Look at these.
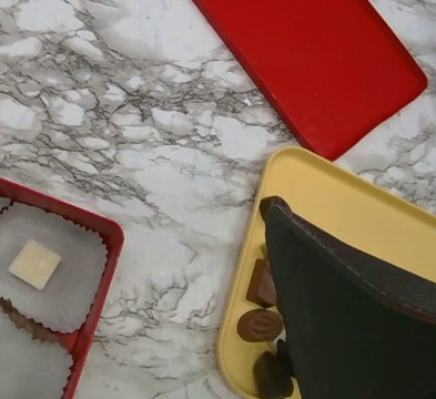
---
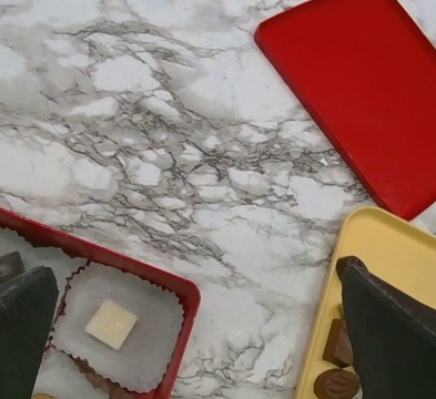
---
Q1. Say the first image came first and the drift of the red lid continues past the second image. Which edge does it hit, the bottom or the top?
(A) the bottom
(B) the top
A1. A

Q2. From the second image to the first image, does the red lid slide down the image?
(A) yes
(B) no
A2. B

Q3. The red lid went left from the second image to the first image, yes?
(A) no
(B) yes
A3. B

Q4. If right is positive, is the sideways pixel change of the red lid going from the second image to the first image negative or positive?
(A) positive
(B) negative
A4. B

